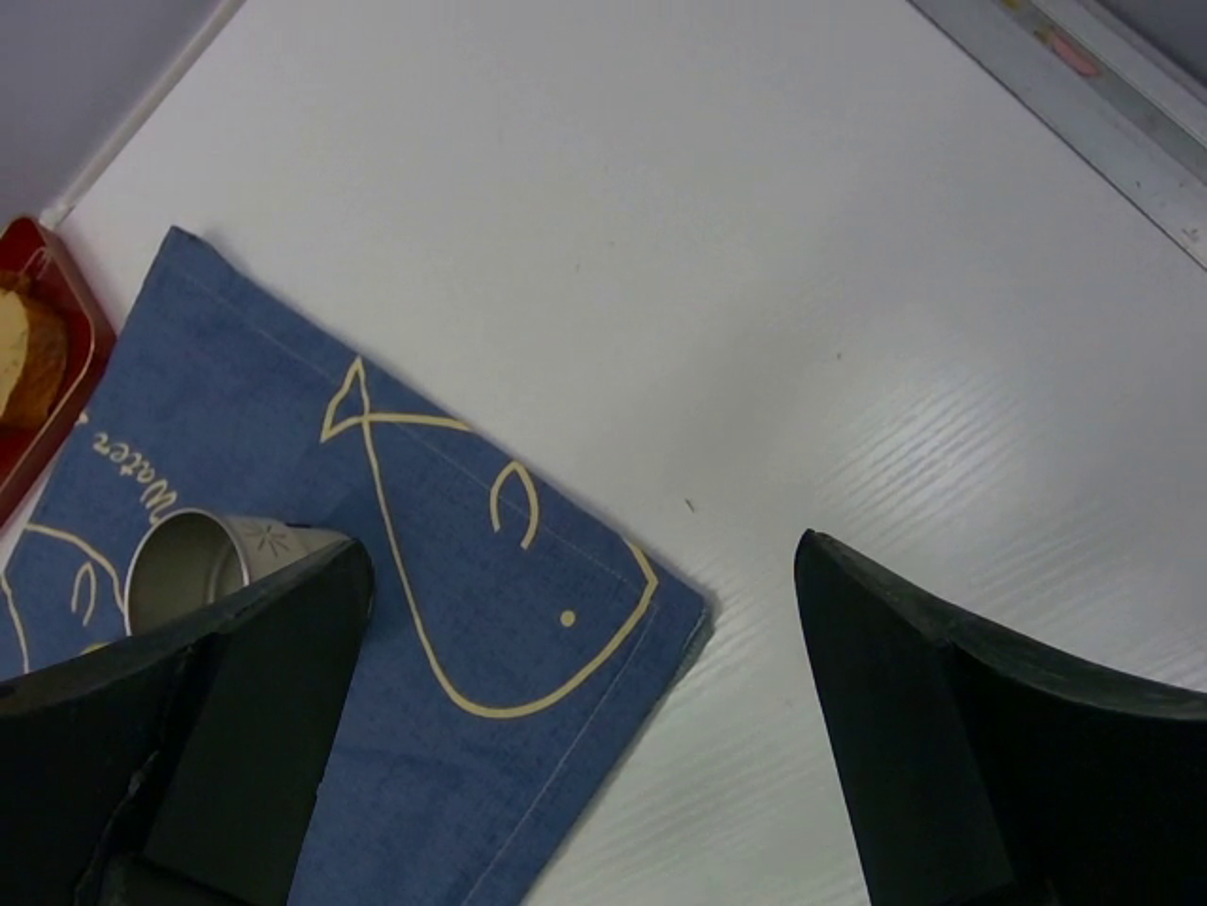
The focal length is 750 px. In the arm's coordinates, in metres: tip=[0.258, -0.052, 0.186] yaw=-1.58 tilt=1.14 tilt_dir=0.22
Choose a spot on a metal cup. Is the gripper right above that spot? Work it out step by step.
Metal cup: pixel (198, 555)
Going straight down, the gripper lands at: (777, 585)
Gap right in the picture: about -0.254 m
Gap up in the picture: about 0.019 m
Picture right, in the arm's axes = (cos(yaw), sin(yaw)) = (cos(-1.58), sin(-1.58)) = (-0.009, -1.000)
Picture up, in the arm's axes = (-sin(yaw), cos(yaw)) = (1.000, -0.009)
Move = gap right * picture right + gap up * picture up = -0.254 * (-0.009, -1.000) + 0.019 * (1.000, -0.009) = (0.021, 0.254) m
Target = tip + move = (0.258, -0.052) + (0.021, 0.254) = (0.279, 0.202) m
Distance to move = sqrt(0.021^2 + 0.254^2) = 0.255 m
Lined up (within 0.02 m)? 0.255 >= 0.02, so no
